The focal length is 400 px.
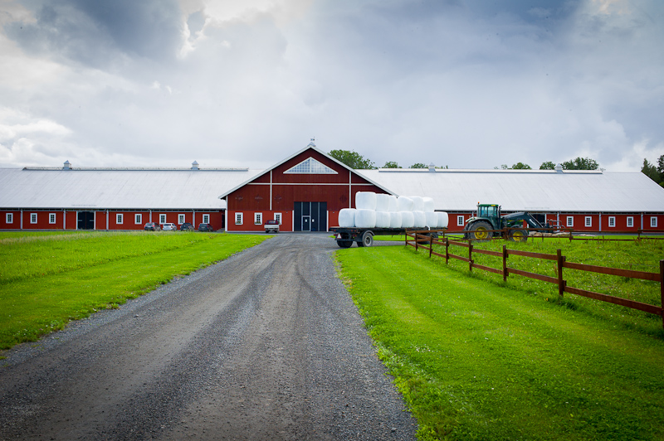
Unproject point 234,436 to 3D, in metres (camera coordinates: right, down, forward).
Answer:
(-1.05, 2.33, 4.32)

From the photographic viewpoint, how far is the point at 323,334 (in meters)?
7.91

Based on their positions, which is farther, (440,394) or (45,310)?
(45,310)

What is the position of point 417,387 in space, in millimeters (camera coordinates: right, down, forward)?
(1149, 2258, 5406)

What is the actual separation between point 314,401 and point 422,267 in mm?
11767

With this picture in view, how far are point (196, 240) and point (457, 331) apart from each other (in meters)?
26.6

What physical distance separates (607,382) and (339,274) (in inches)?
417

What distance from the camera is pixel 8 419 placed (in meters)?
4.64

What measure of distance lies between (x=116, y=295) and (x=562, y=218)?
5267 centimetres

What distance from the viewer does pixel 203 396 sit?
17.1 ft

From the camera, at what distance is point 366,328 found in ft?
27.3

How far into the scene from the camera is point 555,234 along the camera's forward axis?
32.7 m

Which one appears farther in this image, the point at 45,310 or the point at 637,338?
the point at 45,310

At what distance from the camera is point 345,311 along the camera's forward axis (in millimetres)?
9820

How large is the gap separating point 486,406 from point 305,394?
7.40 feet

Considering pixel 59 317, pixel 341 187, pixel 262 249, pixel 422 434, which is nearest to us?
pixel 422 434

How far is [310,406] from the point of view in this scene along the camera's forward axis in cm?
496

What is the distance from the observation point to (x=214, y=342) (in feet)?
24.5

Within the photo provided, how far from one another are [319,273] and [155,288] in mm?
5922

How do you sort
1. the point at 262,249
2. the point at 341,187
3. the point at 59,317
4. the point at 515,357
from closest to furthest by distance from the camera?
the point at 515,357 → the point at 59,317 → the point at 262,249 → the point at 341,187

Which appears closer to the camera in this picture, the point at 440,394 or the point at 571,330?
the point at 440,394

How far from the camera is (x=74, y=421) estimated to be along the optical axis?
4613 millimetres

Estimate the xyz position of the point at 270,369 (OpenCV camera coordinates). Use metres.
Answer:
(-0.95, 2.29, 6.16)
